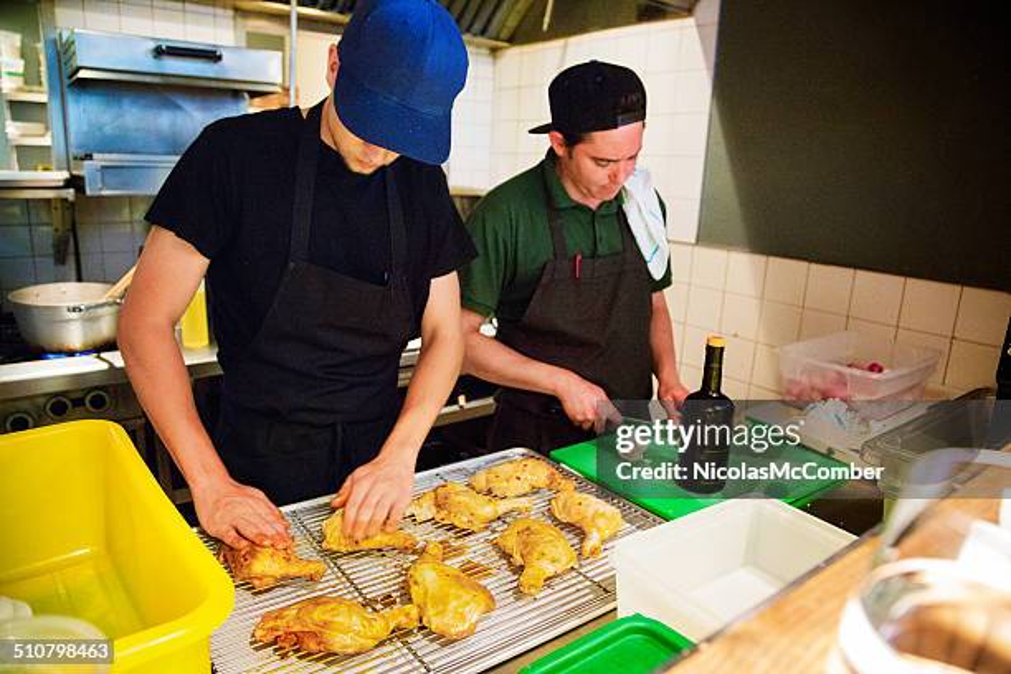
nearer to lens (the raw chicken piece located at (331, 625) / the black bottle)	raw chicken piece
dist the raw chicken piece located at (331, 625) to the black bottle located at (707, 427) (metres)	0.80
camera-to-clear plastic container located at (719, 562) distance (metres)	1.42
